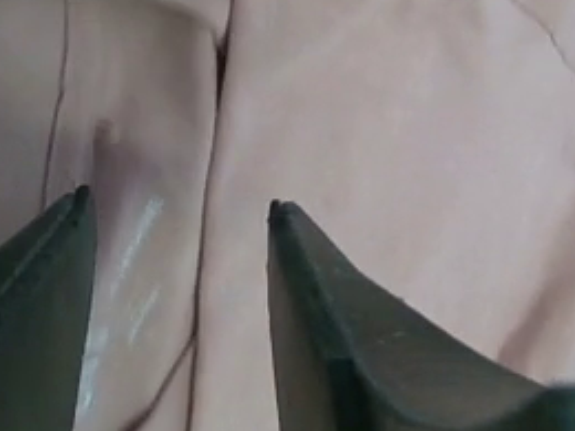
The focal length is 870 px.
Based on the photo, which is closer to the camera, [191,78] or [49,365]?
[49,365]

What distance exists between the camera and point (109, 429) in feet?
0.70

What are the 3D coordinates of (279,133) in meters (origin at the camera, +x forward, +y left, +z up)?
(0.206, 0.002, 0.020)

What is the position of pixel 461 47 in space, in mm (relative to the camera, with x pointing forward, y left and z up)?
(238, -47, 46)

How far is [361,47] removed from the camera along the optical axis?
0.697ft

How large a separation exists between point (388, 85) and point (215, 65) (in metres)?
0.06

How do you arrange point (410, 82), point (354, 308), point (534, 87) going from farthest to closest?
point (534, 87) > point (410, 82) > point (354, 308)

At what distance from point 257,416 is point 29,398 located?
5.95 inches

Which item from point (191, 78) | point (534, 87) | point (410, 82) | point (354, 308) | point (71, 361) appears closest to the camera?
point (354, 308)

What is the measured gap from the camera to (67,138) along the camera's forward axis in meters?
0.17

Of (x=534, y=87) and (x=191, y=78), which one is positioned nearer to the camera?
(x=191, y=78)

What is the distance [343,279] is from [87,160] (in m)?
0.09

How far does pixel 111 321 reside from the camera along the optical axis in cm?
19.9

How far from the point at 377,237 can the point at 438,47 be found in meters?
0.06

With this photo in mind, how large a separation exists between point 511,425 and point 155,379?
18.3 centimetres

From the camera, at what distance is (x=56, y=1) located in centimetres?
15.5

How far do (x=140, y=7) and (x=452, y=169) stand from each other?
4.97 inches

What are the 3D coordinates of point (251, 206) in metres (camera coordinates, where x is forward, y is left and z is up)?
(0.210, 0.009, 0.002)

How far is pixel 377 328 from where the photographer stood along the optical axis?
0.09 m

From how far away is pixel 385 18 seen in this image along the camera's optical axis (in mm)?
213

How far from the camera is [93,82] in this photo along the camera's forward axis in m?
0.17

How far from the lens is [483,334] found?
1.045 feet
